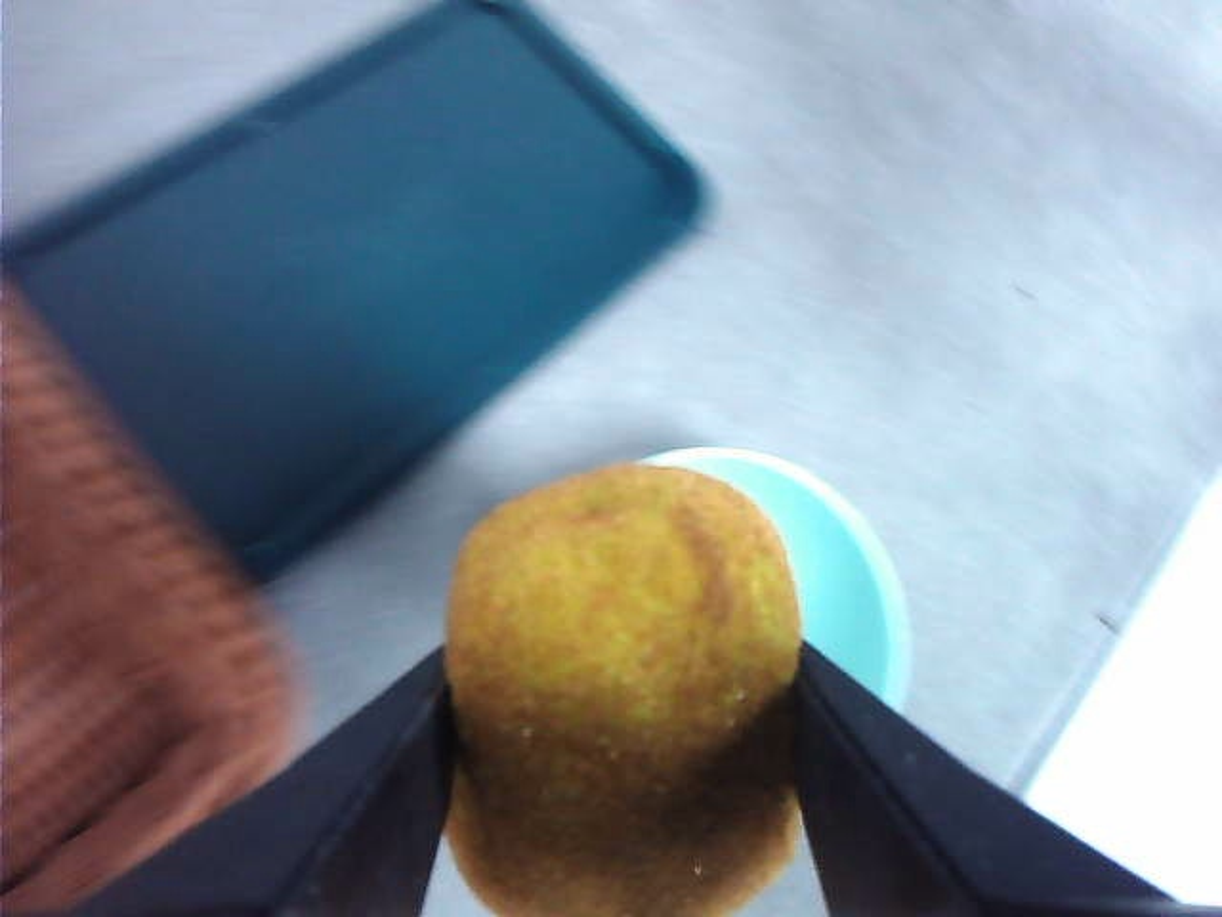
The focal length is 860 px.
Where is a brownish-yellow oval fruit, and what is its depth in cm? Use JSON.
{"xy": [621, 644], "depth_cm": 10.4}
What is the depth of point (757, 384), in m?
0.374
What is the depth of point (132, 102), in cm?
35.3
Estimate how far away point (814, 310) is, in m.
0.395
